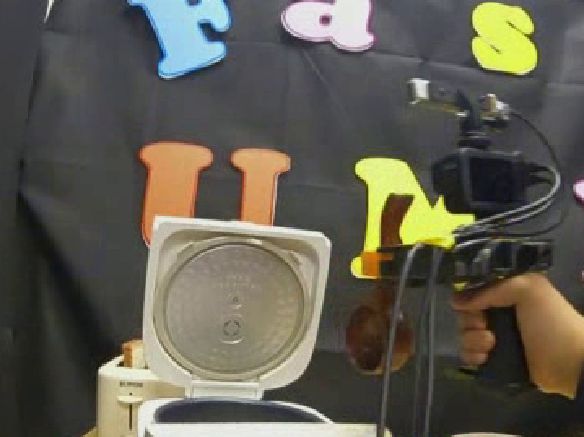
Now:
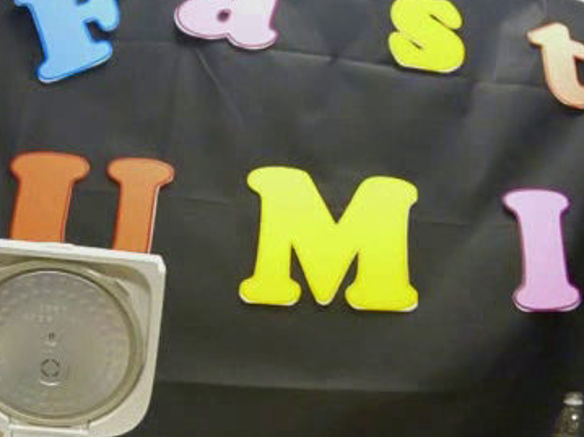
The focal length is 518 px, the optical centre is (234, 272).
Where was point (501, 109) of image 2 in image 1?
[570, 108]
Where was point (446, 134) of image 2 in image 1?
[524, 129]
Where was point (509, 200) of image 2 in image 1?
[579, 189]
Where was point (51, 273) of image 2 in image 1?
[237, 247]
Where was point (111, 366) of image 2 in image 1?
[281, 326]
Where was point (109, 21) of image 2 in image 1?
[221, 23]
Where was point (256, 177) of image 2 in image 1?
[362, 167]
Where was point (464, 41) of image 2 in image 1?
[536, 46]
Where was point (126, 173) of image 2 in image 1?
[247, 161]
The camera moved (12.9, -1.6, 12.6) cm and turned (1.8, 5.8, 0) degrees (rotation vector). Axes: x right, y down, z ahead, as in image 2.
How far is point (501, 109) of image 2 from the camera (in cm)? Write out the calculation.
In image 1: (570, 108)
Lens distortion: too large to triangulate
Estimated depth ~ 102.9 cm
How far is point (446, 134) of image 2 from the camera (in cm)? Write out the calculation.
In image 1: (524, 129)
Lens distortion: too large to triangulate
Estimated depth ~ 104.0 cm
